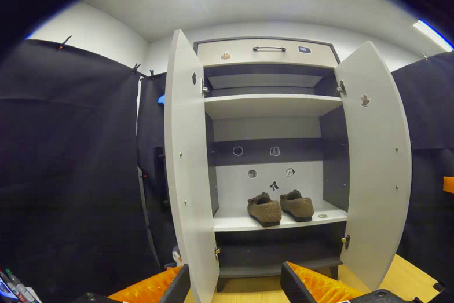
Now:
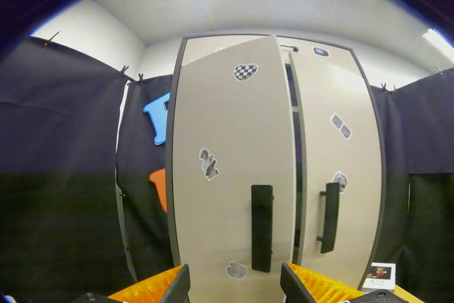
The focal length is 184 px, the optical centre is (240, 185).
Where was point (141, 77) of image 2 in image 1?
[152, 73]
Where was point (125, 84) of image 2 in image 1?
[139, 80]
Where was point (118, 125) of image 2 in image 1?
[136, 116]
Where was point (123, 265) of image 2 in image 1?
[144, 242]
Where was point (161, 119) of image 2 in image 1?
hidden
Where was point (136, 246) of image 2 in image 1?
[156, 222]
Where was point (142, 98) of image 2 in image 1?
[155, 91]
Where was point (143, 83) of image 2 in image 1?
[155, 78]
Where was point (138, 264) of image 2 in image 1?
[158, 240]
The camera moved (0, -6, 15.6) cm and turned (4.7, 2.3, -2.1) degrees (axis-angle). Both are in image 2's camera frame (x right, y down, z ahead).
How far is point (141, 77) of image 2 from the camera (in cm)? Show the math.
Same point in image 1: (152, 73)
Lens distortion: too large to triangulate
Depth by eye ≈ 85.4 cm
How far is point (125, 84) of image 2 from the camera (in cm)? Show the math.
Same point in image 1: (139, 80)
Lens distortion: too large to triangulate
Depth by eye ≈ 80.2 cm
